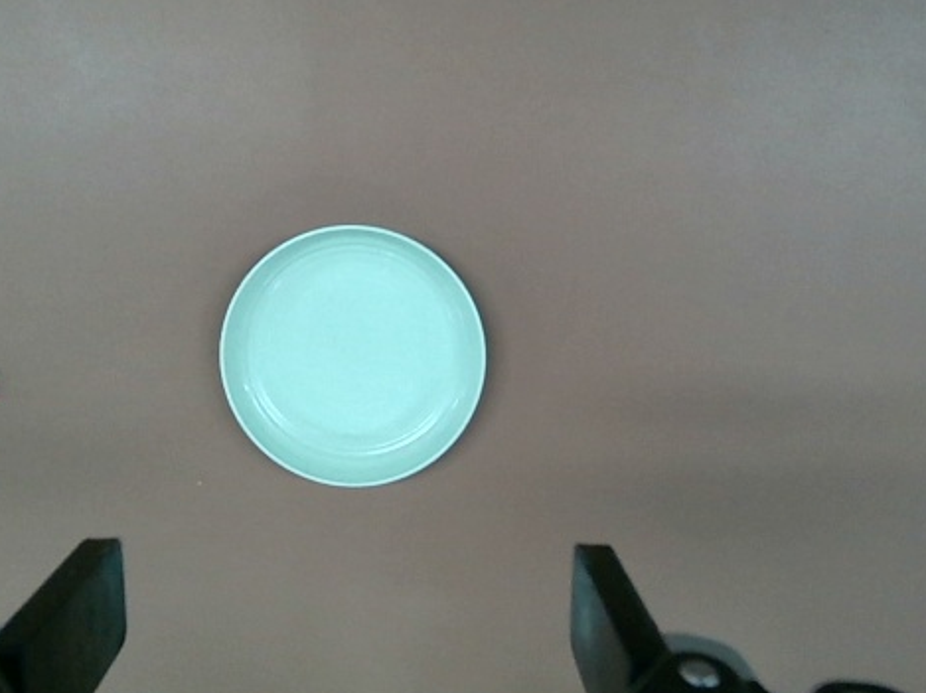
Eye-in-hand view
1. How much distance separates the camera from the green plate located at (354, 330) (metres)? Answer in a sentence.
The green plate located at (354, 330) is at a depth of 0.59m.
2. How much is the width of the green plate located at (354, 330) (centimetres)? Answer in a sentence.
The width across the green plate located at (354, 330) works out to 20cm.
